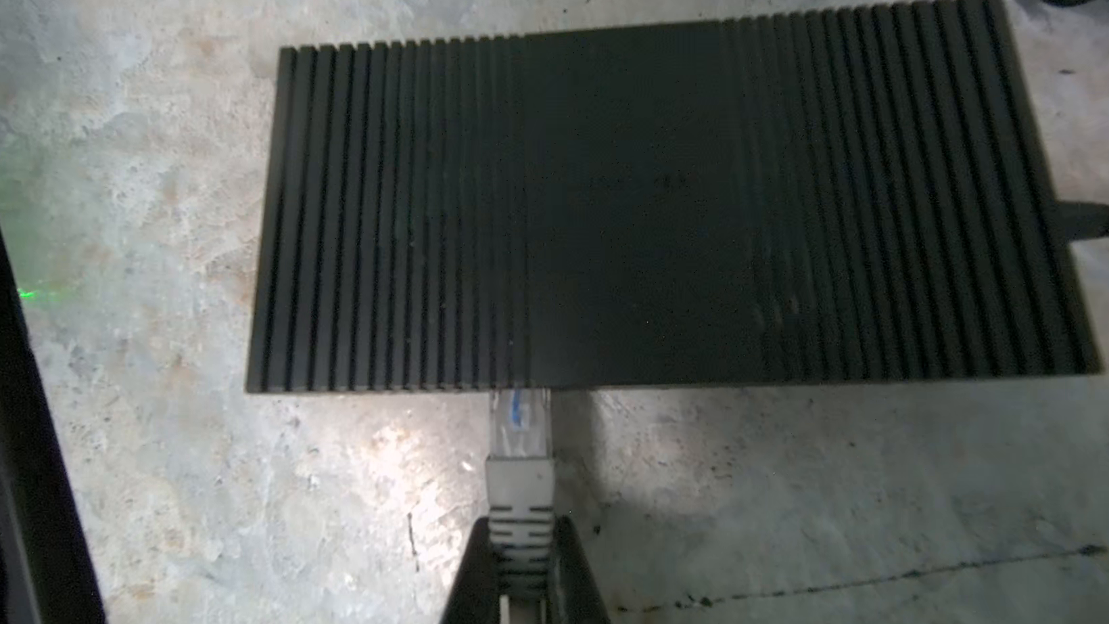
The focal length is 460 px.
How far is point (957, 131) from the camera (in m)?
0.083
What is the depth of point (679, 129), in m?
0.092
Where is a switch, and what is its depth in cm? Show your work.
Pixel: (663, 203)
Edges: (263, 209), (1051, 184)
Size in pixels = √((1051 − 263)² + (209 − 184)²) = 788 px
True size ≈ 14.7 cm
Distance from the camera = focal length × true size / size in pixels = 460 × 14.7 / 788 = 8.6 cm
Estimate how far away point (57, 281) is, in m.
0.134
